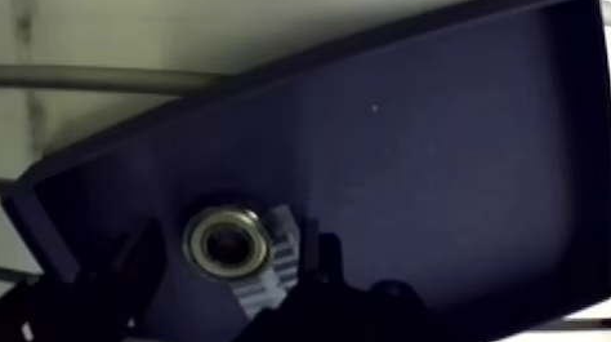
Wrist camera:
The scene depth at the bearing located at column 230, row 244 is 18.0 cm.
From the viewpoint of this photo, the surface at column 523, row 230 is 18.5 cm away.
The surface at column 68, row 265 lies at roughly 16.7 cm from the camera.
Looking through the camera, the surface at column 27, row 217 is about 15.8 cm away.
The range from the camera to the surface at column 197, row 279 is 19.5 cm.
